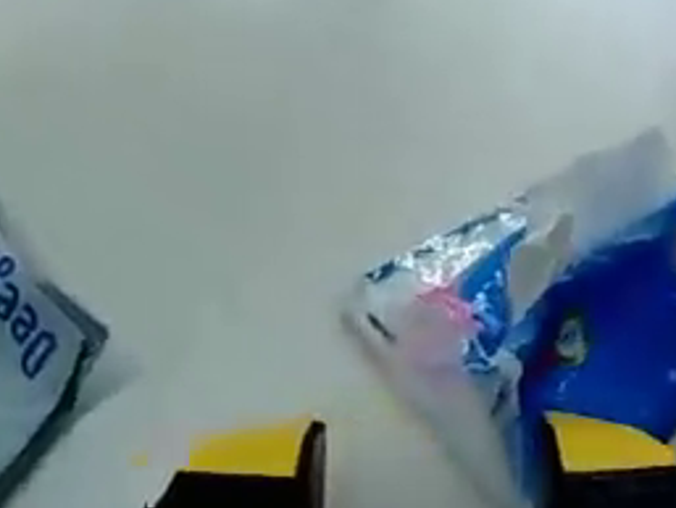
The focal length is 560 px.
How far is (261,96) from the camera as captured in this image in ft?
0.83

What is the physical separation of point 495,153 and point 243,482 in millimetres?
200

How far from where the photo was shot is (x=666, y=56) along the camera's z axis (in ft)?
1.13

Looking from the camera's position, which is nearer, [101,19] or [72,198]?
[72,198]

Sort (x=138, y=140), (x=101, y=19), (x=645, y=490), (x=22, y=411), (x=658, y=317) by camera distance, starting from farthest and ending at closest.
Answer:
1. (x=101, y=19)
2. (x=138, y=140)
3. (x=658, y=317)
4. (x=22, y=411)
5. (x=645, y=490)

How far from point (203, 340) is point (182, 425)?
0.03 meters

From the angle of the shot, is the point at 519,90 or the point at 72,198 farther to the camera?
the point at 519,90

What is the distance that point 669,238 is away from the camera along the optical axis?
17.4 centimetres

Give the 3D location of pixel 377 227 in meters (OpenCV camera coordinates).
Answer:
(0.015, -0.010, 0.212)

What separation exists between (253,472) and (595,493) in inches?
2.28

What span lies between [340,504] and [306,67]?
20.7cm

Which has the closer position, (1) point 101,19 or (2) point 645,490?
(2) point 645,490

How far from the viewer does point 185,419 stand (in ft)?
0.52

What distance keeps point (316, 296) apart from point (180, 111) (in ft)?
0.37

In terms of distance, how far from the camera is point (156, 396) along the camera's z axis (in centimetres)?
16.1

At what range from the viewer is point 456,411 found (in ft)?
0.55

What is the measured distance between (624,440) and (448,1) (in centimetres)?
32.1

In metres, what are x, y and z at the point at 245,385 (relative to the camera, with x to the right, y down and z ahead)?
(-0.029, 0.041, 0.168)

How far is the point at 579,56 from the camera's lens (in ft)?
1.05

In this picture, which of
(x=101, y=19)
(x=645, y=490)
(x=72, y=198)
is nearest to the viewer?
(x=645, y=490)

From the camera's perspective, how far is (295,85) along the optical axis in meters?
0.26

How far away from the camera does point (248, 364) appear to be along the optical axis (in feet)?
0.56

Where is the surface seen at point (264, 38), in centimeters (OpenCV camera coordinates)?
(-4.2, -11.5, 28.5)
